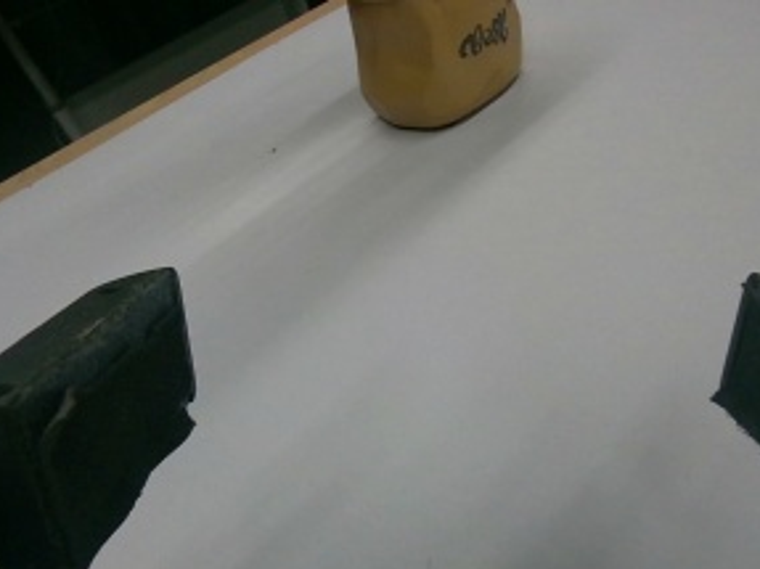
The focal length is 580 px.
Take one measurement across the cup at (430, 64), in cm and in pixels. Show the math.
Actual size: about 7.9 cm
Edge pixels: (358, 64), (520, 64)
Apparent size = 520 - 358 = 162 px
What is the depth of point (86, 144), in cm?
44.1
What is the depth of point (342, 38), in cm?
40.9
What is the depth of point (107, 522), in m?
0.072
